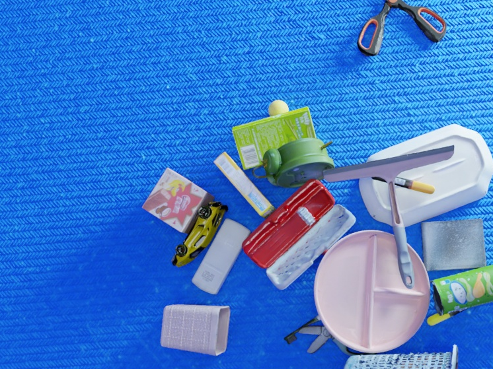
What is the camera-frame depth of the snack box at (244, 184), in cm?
117.5
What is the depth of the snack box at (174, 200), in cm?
118.7
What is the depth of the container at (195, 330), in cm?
116.4
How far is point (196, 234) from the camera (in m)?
1.163
